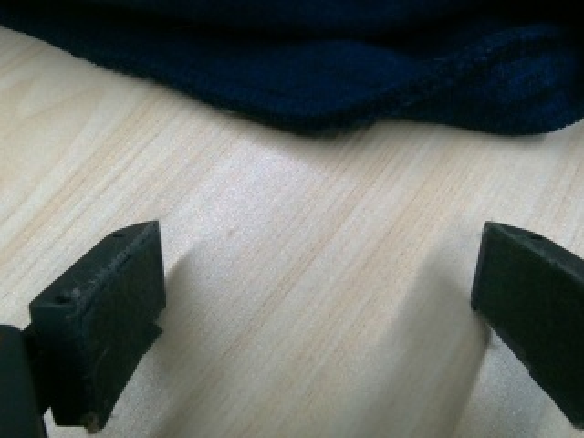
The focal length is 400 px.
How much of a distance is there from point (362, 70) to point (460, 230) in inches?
2.25

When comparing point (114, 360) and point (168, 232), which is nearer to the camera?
point (114, 360)

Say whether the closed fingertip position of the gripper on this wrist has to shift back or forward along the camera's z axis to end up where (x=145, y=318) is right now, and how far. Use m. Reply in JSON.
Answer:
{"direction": "back", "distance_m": 0.033}

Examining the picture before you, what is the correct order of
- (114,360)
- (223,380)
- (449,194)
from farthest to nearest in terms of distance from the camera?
(449,194) → (223,380) → (114,360)

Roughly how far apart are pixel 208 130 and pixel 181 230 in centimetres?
3.4

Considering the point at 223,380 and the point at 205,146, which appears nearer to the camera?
the point at 223,380

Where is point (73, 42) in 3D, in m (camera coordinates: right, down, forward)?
(-0.074, -0.060, 0.132)

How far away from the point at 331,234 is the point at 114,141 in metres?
0.073

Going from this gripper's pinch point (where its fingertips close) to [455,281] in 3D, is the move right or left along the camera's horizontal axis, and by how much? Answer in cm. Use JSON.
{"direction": "right", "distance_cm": 3.7}

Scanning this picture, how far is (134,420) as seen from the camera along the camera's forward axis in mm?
93

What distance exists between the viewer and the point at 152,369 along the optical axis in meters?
0.097

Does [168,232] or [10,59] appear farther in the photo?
[10,59]

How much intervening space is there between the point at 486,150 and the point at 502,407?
0.240 ft

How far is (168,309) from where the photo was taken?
0.338 feet

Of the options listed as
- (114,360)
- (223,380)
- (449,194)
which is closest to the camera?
(114,360)

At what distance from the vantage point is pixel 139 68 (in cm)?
12.9

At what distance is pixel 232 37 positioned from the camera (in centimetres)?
13.3

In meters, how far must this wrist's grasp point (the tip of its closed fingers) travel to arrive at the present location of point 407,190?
0.031

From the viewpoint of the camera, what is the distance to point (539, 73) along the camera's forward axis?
0.116 m

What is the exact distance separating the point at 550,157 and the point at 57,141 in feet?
0.502

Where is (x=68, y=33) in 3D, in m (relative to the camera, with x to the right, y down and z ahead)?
(-0.077, -0.064, 0.134)

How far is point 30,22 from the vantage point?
136 millimetres

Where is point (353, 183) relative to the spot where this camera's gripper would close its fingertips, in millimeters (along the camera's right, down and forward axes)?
(11, -18, 4)

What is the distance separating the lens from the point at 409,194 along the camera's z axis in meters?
0.117

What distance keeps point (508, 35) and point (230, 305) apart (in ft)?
0.354

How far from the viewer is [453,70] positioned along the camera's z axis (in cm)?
11.3

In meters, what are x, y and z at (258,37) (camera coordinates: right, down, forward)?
(-0.011, -0.061, 0.132)
